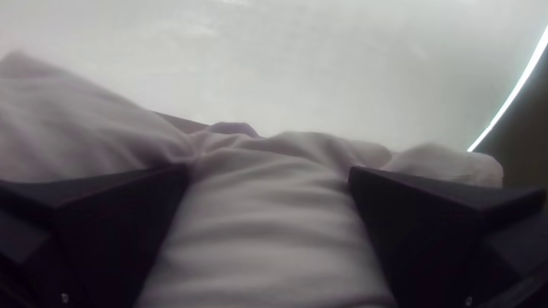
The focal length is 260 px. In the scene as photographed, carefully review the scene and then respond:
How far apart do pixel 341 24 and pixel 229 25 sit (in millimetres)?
137

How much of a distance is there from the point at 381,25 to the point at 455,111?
0.223 m

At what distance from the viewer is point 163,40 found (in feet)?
0.972

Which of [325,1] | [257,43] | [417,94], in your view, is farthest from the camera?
[417,94]

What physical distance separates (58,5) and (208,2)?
250mm

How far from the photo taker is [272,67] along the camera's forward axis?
0.331 meters

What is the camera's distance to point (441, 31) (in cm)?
27.0

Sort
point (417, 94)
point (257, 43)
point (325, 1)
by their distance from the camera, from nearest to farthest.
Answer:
point (325, 1) → point (257, 43) → point (417, 94)

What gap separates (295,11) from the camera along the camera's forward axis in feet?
0.891

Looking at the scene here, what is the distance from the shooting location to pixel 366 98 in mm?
364

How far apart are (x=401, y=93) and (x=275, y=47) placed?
0.200 m

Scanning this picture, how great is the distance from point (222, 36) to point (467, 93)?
0.390 meters

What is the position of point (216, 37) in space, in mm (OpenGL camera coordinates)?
(-73, 143, -299)

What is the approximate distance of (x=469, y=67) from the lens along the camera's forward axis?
11.92 inches

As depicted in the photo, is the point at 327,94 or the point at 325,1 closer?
the point at 325,1

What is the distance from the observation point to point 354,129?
0.407 m

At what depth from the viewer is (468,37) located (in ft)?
0.878

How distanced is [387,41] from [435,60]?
0.084 meters

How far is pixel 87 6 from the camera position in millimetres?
255

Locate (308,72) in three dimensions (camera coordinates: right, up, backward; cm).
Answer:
(4.7, 10.8, -33.6)

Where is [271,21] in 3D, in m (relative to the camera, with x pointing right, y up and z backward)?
(-0.003, 0.156, -0.283)
